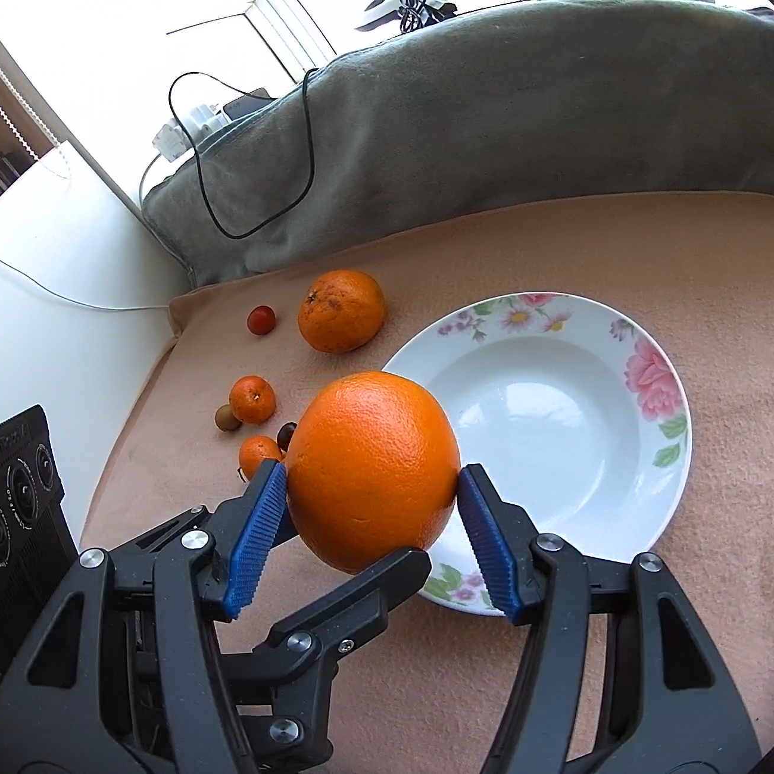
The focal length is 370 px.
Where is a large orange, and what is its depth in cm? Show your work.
Location: (340, 315)
Endpoints: (299, 311), (386, 311)
Apparent size = 386 - 299 = 87 px
Real size ≈ 6.9 cm
Depth = focal length * real size / apparent size = 370 * 6.9 / 87 = 29.3 cm
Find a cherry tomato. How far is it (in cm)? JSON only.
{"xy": [261, 321], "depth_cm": 38.3}
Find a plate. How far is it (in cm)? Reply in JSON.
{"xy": [555, 393], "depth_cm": 18.9}
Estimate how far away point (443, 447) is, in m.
0.115
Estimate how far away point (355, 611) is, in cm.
8.6
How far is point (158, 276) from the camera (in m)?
0.498
